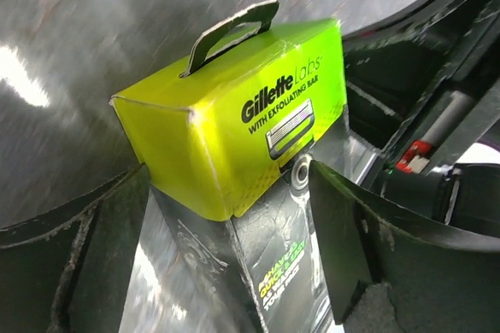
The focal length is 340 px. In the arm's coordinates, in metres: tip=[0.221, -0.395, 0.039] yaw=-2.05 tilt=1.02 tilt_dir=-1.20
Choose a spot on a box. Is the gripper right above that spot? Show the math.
Box: at (227, 125)
Spot straight below the gripper: (227, 171)
Gap right in the picture ≈ -0.024 m
Gap up in the picture ≈ 0.026 m
Picture right, in the arm's axes = (cos(yaw), sin(yaw)) = (cos(-2.05), sin(-2.05)) = (-0.461, -0.887)
Picture up, in the arm's axes = (-sin(yaw), cos(yaw)) = (0.887, -0.461)
Move = gap right × picture right + gap up × picture up = -0.024 × (-0.461, -0.887) + 0.026 × (0.887, -0.461) = (0.034, 0.009) m
Target = tip + move = (0.221, -0.395) + (0.034, 0.009) = (0.255, -0.386) m
Length of the move = √(0.034² + 0.009²) = 0.035 m
Lined up (within 0.02 m)? 0.035 ≥ 0.02, so no
